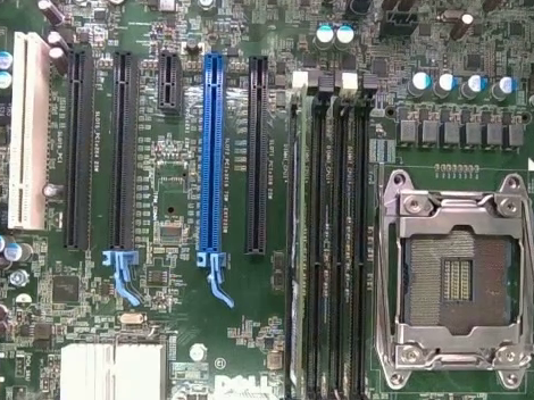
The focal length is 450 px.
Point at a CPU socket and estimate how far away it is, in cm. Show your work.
Pixel: (460, 306)
Edges: (460, 369), (462, 192)
Size in pixels = sqrt((462 - 460)^2 + (369 - 192)^2) = 177 px
True size: about 8.3 cm
Depth = focal length * true size / size in pixels = 450 * 8.3 / 177 = 21.1 cm
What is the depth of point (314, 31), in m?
0.214
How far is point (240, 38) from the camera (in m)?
0.213
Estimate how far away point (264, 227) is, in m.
0.209
